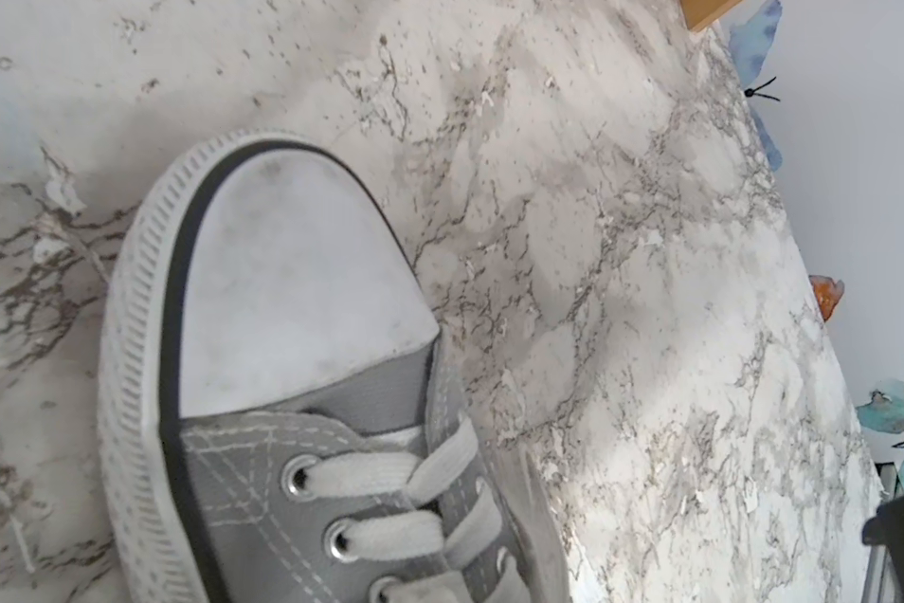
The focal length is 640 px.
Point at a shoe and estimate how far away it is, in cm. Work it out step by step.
Pixel: (303, 490)
Edges: (131, 587), (463, 391)
Size in pixels = sqrt((463 - 131)**2 + (587 - 391)**2) = 386 px
Physical size ~ 8.1 cm
Distance = focal length * physical size / size in pixels = 640 * 8.1 / 386 = 13.4 cm
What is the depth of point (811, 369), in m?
0.529
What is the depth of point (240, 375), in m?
0.123
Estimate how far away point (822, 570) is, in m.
0.443
